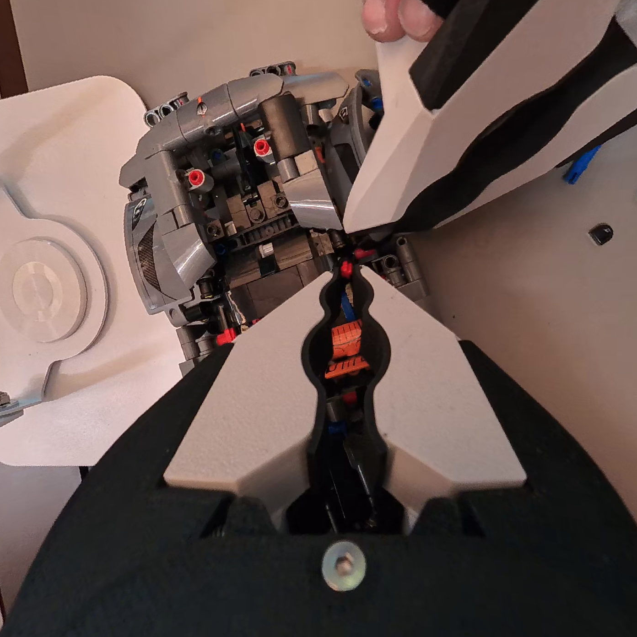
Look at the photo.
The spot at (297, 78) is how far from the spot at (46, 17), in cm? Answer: ~17.5 centimetres
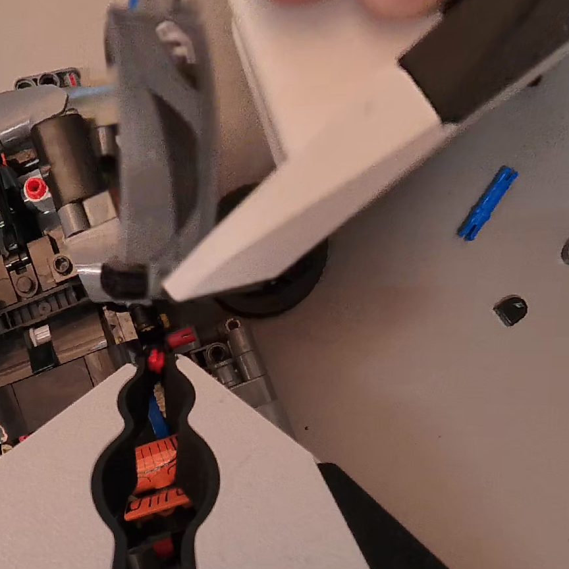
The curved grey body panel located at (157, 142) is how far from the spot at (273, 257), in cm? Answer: ~3.5 centimetres
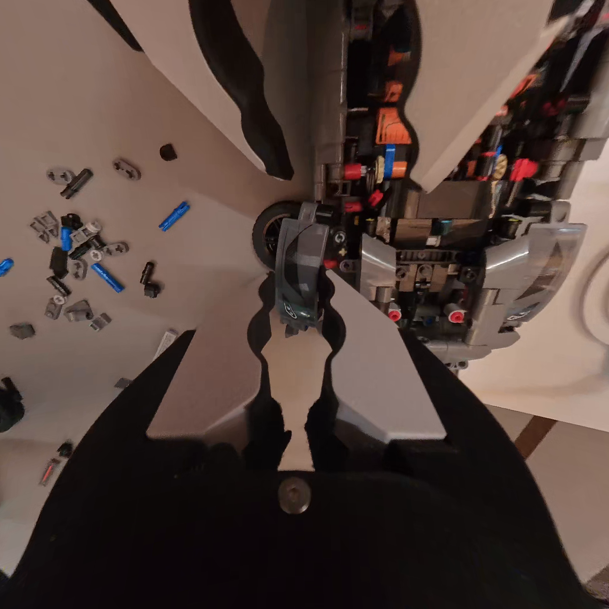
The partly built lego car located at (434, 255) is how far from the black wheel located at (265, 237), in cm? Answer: ~9.3 centimetres
